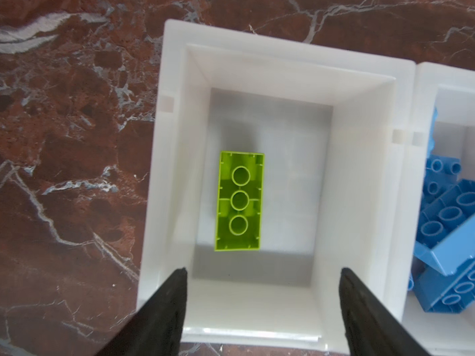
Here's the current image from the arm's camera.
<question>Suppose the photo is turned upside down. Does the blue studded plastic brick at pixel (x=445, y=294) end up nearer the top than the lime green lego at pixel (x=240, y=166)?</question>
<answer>yes</answer>
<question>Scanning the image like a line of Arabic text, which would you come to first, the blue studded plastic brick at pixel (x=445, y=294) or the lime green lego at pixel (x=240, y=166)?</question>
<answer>the blue studded plastic brick</answer>
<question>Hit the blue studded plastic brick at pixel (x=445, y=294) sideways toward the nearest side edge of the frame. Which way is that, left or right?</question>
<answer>right</answer>
